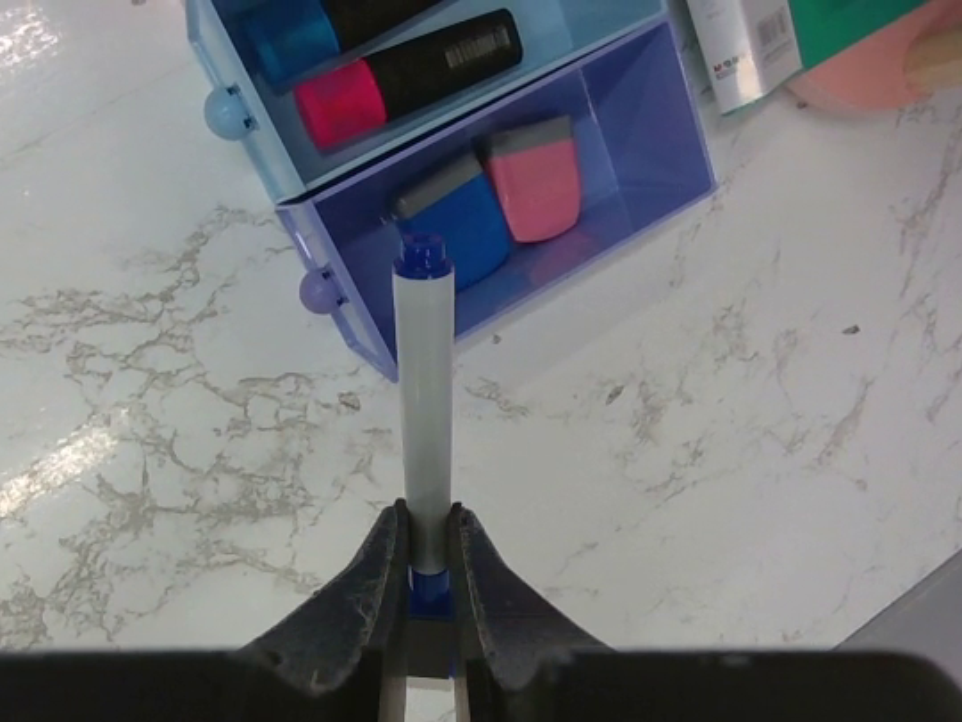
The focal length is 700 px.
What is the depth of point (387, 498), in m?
0.364
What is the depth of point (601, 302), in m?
0.376
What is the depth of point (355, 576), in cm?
10.4
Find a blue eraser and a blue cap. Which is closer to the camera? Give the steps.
Blue eraser: at (455, 205), depth ≈ 31.1 cm
Blue cap: at (424, 259), depth ≈ 11.0 cm
Depths: 11.0 < 31.1
Closer: blue cap
